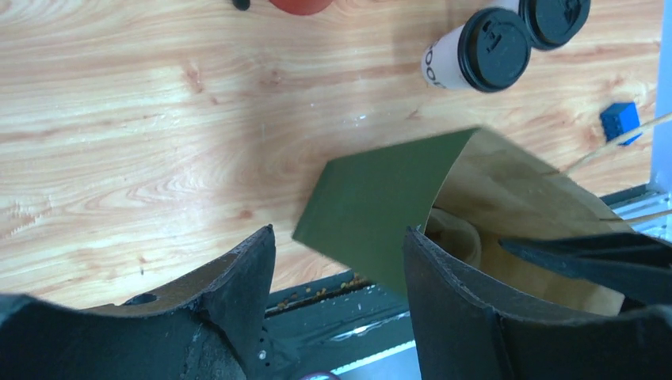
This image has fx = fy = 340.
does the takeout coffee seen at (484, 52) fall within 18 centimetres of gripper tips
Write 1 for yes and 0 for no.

0

